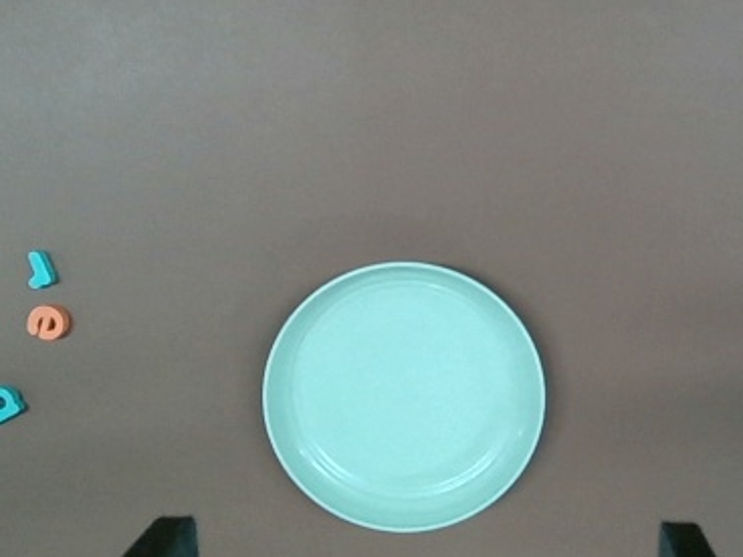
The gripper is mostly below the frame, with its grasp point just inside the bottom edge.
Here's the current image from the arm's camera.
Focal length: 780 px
Along the tool's pointing axis, how far past the tip is the blue plate at pixel <404, 384>? (Unit: centimeters) Answer in JSON.

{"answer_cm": 39.9}

gripper to the blue plate at pixel <404, 384>: go left or go right? Answer in JSON.

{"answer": "left"}

